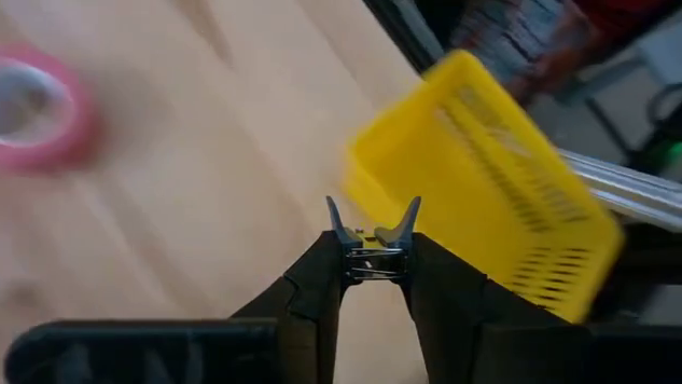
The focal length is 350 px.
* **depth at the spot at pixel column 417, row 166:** 255 millimeters.
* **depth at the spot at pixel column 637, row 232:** 221 millimeters.
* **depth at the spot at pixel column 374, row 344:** 217 millimeters.
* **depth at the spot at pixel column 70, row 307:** 176 millimeters.
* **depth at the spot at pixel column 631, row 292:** 217 millimeters.
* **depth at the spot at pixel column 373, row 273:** 98 millimeters.
